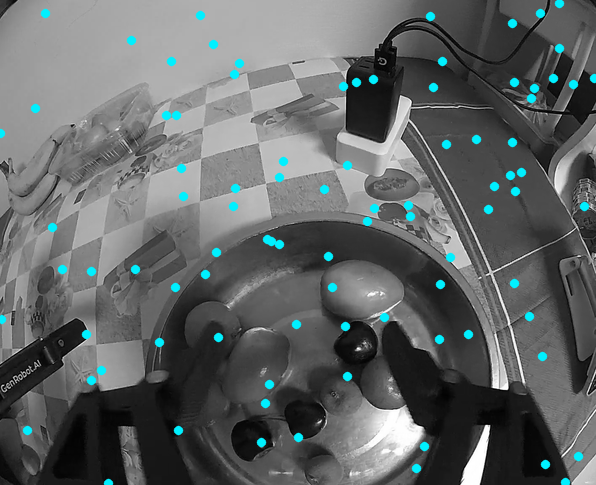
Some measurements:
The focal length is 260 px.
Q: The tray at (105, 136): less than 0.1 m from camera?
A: no
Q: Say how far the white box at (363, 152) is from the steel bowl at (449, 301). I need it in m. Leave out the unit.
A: 0.14
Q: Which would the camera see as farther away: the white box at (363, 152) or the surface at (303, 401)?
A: white box at (363, 152)
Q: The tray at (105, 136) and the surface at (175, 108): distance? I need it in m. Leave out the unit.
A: 0.12
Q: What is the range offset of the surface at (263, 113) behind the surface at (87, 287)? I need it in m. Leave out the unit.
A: 0.08
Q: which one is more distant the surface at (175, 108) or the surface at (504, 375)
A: surface at (175, 108)
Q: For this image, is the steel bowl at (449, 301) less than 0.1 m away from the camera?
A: no
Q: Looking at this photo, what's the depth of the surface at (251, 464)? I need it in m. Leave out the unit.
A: 0.13
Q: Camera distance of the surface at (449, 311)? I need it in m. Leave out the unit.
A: 0.15
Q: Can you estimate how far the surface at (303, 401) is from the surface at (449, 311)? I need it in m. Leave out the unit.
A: 0.11
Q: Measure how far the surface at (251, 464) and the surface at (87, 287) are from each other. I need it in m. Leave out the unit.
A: 0.24
